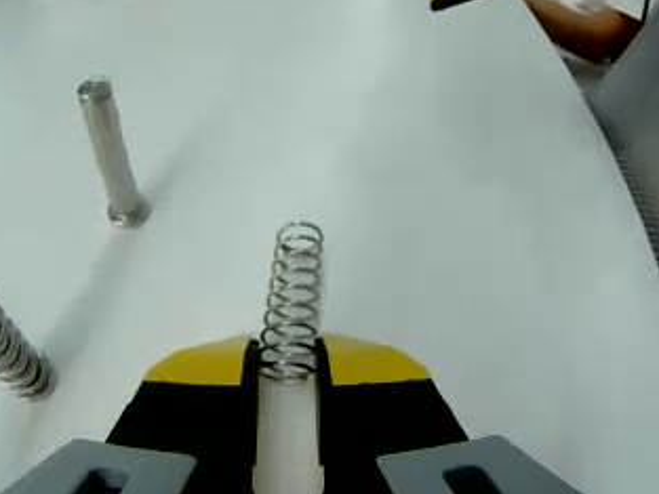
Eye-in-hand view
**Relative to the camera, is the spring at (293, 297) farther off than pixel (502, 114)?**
no

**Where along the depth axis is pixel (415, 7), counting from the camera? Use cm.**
34.1cm

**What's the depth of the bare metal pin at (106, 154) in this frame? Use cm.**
13.6cm

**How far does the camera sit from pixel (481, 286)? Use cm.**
15.6cm

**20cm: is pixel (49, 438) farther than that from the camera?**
no

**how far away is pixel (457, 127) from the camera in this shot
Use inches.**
8.7in

